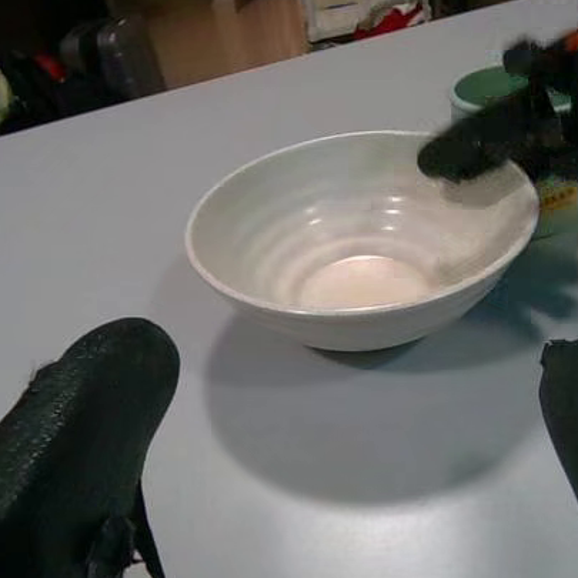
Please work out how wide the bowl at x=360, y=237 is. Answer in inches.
The breadth of the bowl at x=360, y=237 is about 5.7 in.
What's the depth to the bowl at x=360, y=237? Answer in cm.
Along the camera's viewing axis, the bowl at x=360, y=237 is 33.2 cm out.
